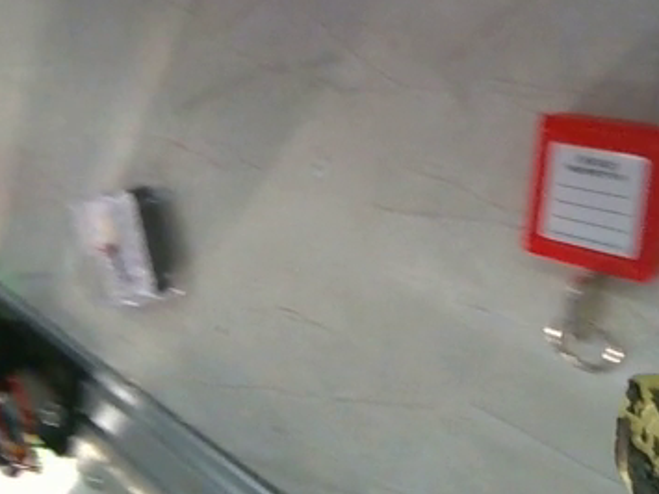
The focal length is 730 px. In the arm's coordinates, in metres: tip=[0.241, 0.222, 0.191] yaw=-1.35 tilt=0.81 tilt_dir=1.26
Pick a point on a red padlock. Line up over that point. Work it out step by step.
Red padlock: at (606, 194)
Going straight down, the gripper lands at: (633, 223)
Error right in the image ~ -0.008 m
Error up in the image ~ 0.008 m
Image right, in the arm's axes = (cos(yaw), sin(yaw)) = (cos(-1.35), sin(-1.35)) = (0.219, -0.976)
Image up, in the arm's axes = (-sin(yaw), cos(yaw)) = (0.976, 0.219)
Move = error right * image right + error up * image up = -0.008 * (0.219, -0.976) + 0.008 * (0.976, 0.219) = (0.006, 0.010) m
Goal = tip + move = (0.241, 0.222) + (0.006, 0.010) = (0.247, 0.232) m
Length of the move = sqrt(0.006**2 + 0.010**2) = 0.012 m
Already lined up (within 0.02 m)? 0.012 < 0.02, so yes
